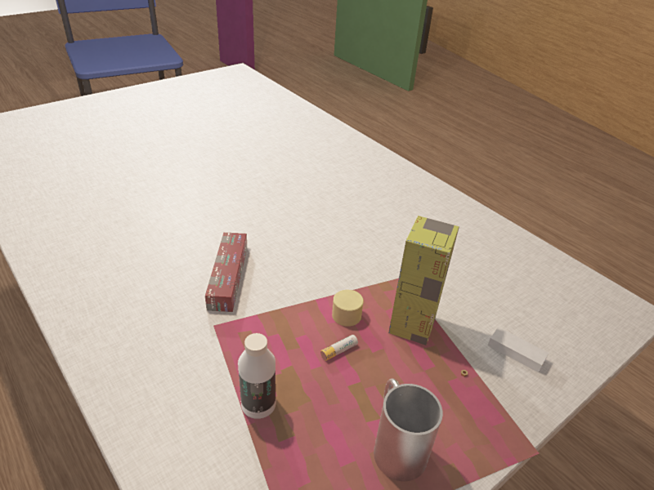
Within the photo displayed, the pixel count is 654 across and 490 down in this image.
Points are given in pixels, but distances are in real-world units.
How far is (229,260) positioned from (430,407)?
1.555 ft

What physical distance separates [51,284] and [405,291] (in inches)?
25.55

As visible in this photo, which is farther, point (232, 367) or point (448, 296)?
point (448, 296)

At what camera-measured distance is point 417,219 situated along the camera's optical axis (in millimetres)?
845

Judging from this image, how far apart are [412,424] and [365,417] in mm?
76

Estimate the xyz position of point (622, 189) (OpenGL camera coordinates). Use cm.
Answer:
(142.2, 26.5, -254.6)

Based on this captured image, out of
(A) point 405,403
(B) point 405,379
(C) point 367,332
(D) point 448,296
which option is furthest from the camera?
(D) point 448,296

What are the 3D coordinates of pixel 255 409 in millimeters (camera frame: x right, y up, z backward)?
(-104, -239, -768)

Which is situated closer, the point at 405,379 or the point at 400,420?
the point at 400,420

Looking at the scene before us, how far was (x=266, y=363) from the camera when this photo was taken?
0.723 metres

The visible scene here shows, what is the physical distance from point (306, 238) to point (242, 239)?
0.145 meters

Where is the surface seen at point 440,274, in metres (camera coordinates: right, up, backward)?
(0.174, -0.046, -0.812)

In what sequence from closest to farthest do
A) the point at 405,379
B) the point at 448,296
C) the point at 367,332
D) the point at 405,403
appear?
the point at 405,403
the point at 405,379
the point at 367,332
the point at 448,296

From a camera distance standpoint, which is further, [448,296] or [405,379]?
[448,296]

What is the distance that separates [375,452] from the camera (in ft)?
2.406

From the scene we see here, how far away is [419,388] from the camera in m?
0.705

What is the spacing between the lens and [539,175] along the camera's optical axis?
2.613 m

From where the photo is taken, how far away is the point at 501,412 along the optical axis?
814 mm

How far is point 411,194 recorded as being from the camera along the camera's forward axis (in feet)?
4.221

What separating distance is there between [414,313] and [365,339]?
0.100m

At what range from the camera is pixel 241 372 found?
72.9 centimetres

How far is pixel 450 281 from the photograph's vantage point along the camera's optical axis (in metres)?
1.046

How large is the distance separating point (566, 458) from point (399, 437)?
998mm
